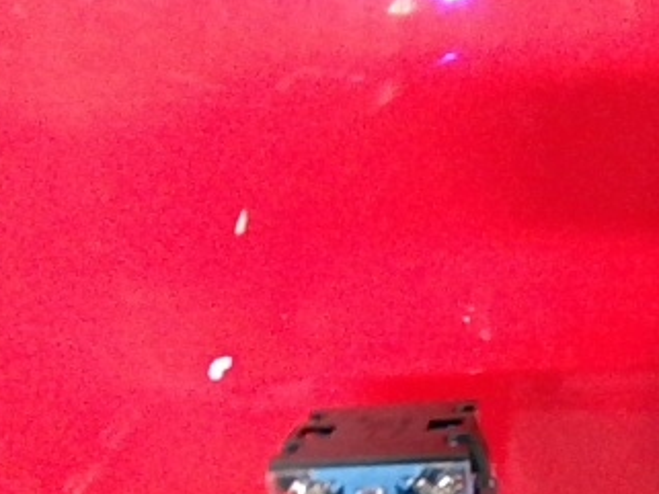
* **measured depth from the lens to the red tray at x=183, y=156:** 17 cm.
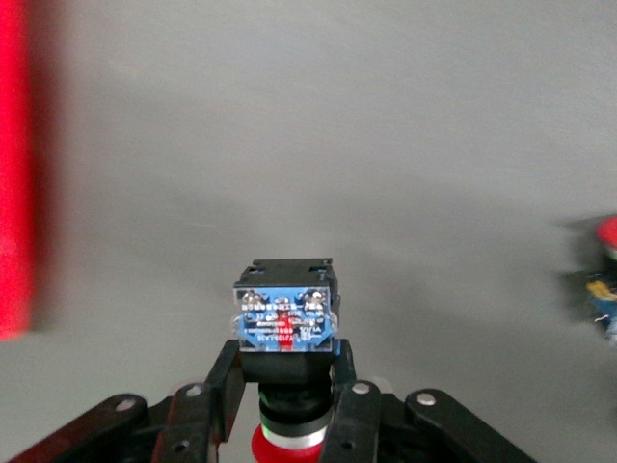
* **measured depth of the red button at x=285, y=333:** 14 cm.
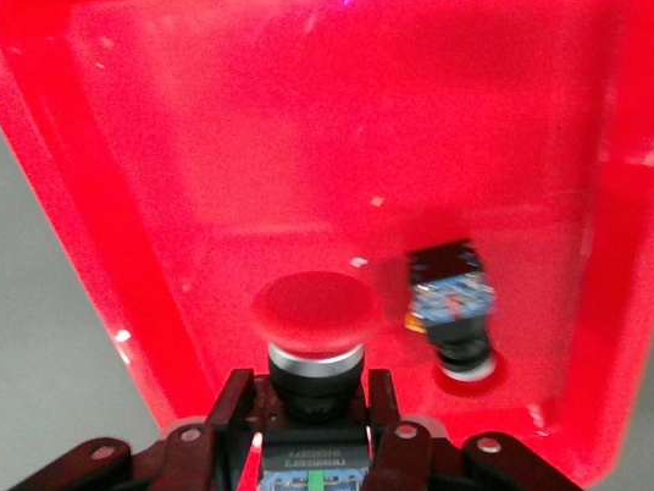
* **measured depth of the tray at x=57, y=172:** 20 cm.
